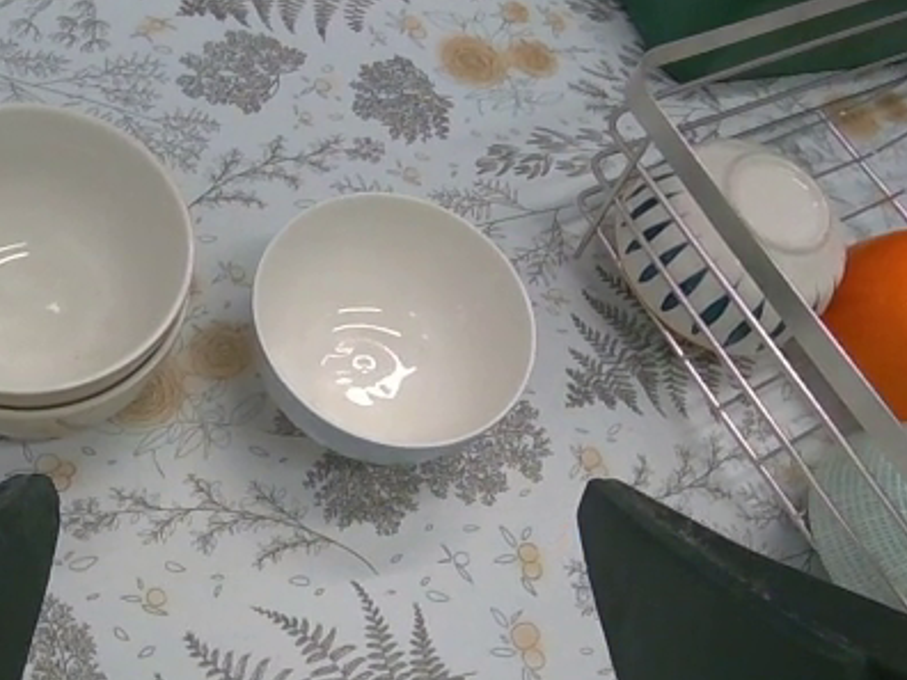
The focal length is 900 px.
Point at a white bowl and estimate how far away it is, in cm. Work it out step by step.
Pixel: (397, 335)
Edges: (257, 327), (534, 327)
Size in the image = 534 - 257 = 277 px
Real size: about 11.5 cm
Depth = focal length * real size / size in the image = 900 * 11.5 / 277 = 37.4 cm
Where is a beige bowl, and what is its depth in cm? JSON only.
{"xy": [56, 422], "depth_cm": 31.8}
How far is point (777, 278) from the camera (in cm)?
35.1
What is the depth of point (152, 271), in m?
0.341
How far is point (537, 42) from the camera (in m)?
0.545
